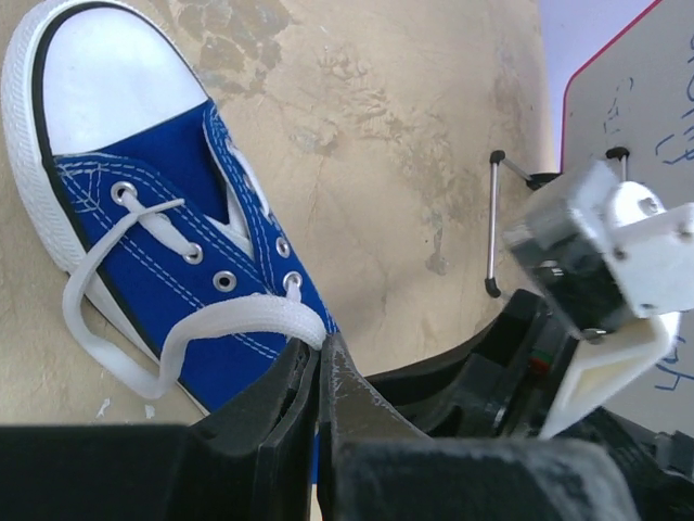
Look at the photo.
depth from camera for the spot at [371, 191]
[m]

Approximately 0.351 m.

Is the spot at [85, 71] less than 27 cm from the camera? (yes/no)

Yes.

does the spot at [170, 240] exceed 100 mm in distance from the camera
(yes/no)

Yes.

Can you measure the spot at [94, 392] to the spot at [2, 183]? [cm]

Approximately 9.3 cm.

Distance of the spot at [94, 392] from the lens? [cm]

Approximately 20.1 cm.

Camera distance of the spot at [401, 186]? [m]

Approximately 0.380 m.

